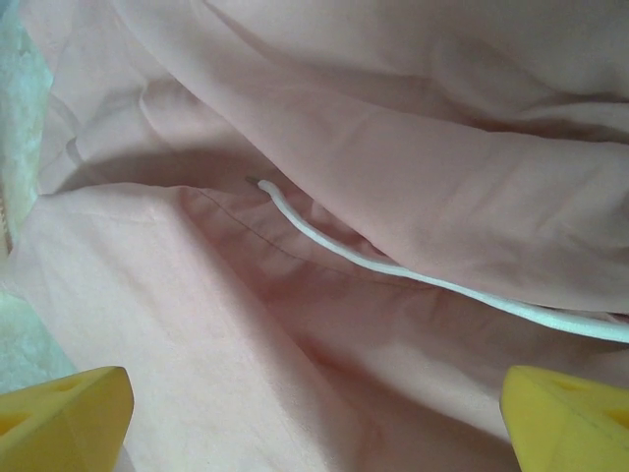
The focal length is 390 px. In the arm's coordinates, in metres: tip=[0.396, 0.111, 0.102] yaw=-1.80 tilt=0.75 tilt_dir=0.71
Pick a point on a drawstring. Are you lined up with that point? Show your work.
Drawstring: at (393, 267)
Spot straight below the gripper: (439, 318)
Gap right in the image ≈ -0.013 m
Gap up in the image ≈ 0.023 m
Image right, in the arm's axes = (cos(yaw), sin(yaw)) = (cos(-1.80), sin(-1.80)) = (-0.227, -0.974)
Image up, in the arm's axes = (-sin(yaw), cos(yaw)) = (0.974, -0.227)
Move = gap right × image right + gap up × image up = -0.013 × (-0.227, -0.974) + 0.023 × (0.974, -0.227) = (0.025, 0.007) m
New position = tip + move = (0.396, 0.111) + (0.025, 0.007) = (0.421, 0.118) m
Length of the move = √(0.025² + 0.007²) = 0.026 m
Lined up (within 0.02 m)? 0.026 ≥ 0.02, so no
